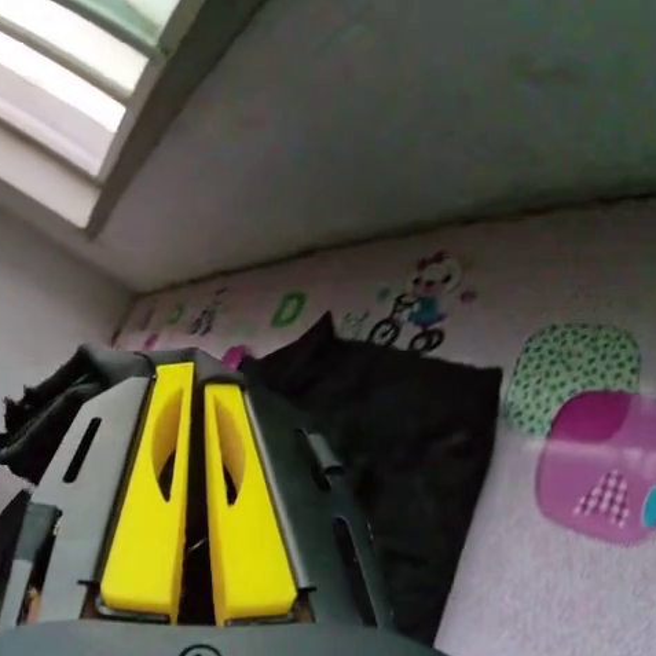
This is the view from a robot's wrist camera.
- At what distance from the camera does the jacket at (406, 447) appear?
- ~14.1 inches
- From this vantage point, how far off is point (395, 340)?
- ~21.3 inches
- Give me the depth of point (124, 156).
- ~26.5 inches
- How much distance separates the camera from point (28, 282)?
- ~54.5 inches
- is point (92, 154) nearer to camera compared to point (369, 98)
- no
- Estimate the true distance between the jacket at (406, 447) and point (395, 340).
- ~8.1 inches
- Can you measure point (524, 312) to point (504, 359)?
- ~2.4 inches
